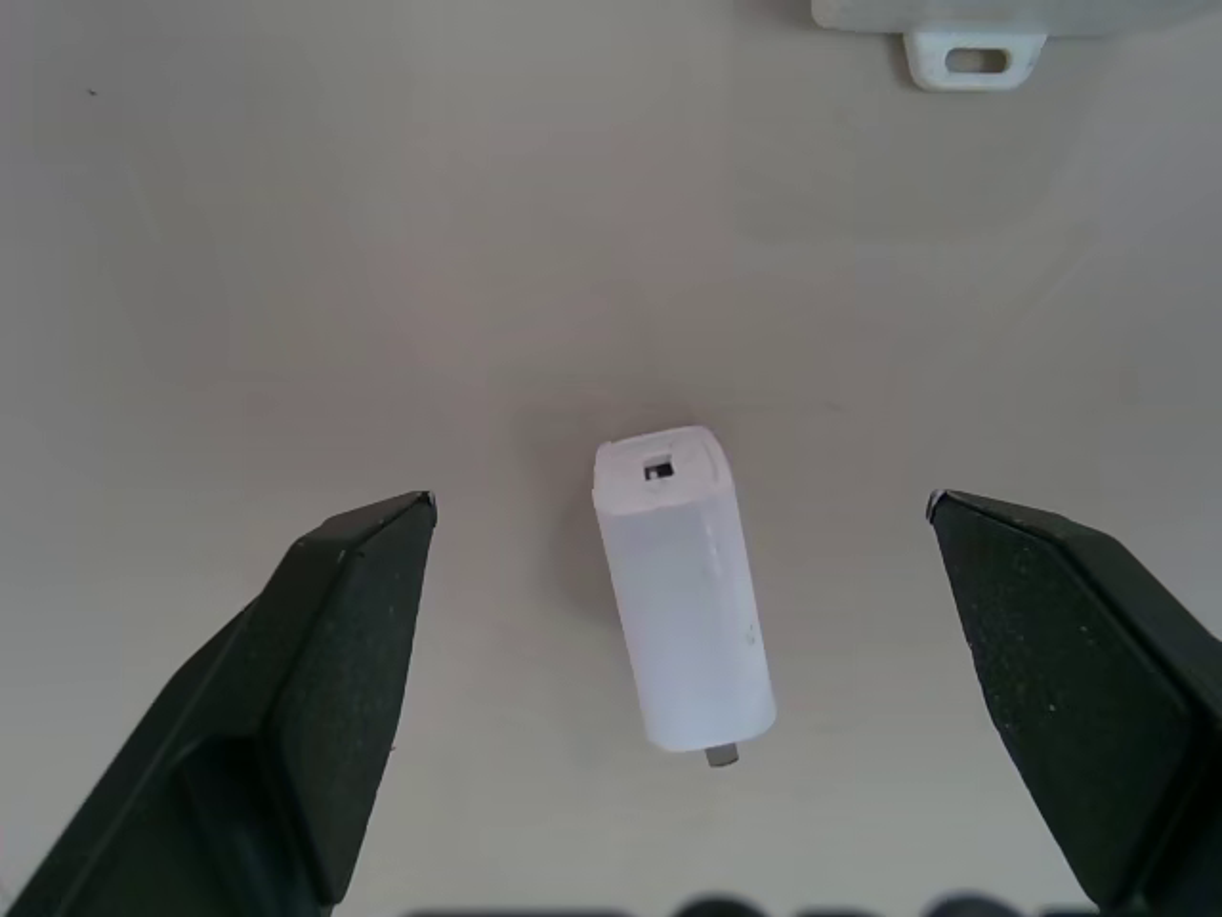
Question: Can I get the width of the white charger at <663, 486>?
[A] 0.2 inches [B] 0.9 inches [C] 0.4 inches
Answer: B

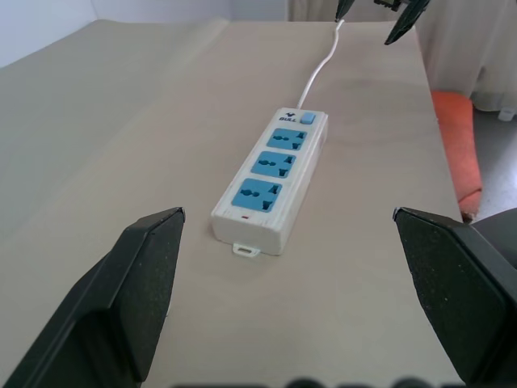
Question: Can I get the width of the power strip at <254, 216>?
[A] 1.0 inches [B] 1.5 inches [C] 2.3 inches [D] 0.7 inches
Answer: C

